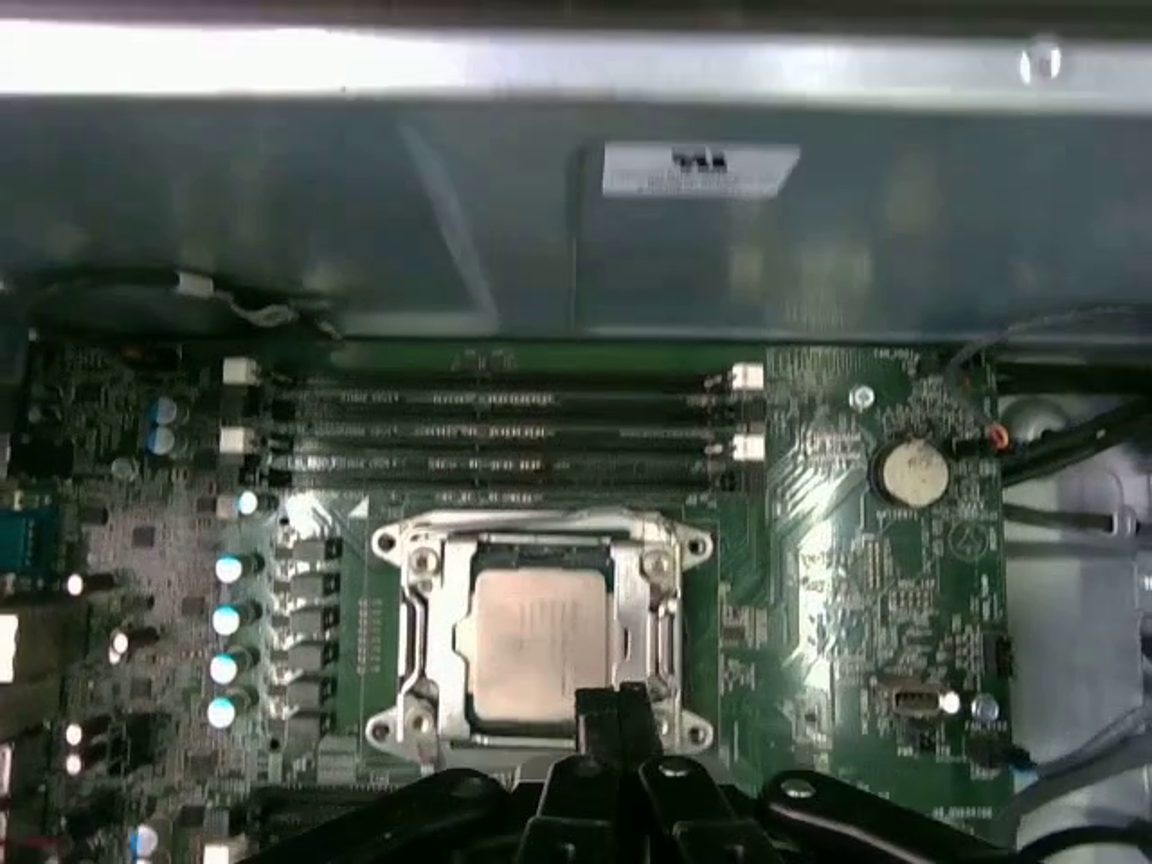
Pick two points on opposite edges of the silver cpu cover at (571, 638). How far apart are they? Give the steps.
True size ≈ 8.2 cm
Opposite edges: (400, 638), (681, 638)
Apparent size = 681 − 400 = 281 px
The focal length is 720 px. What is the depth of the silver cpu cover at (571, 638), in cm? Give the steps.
Distance = focal length × true size ÷ apparent size = 720 × 8.2 ÷ 281 = 21.0 cm
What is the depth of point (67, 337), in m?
0.220
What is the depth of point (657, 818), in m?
0.098
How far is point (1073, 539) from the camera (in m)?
0.234
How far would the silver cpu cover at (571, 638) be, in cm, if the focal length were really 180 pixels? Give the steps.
Distance = focal length × true size ÷ apparent size = 180 × 8.2 ÷ 281 = 5.3 cm
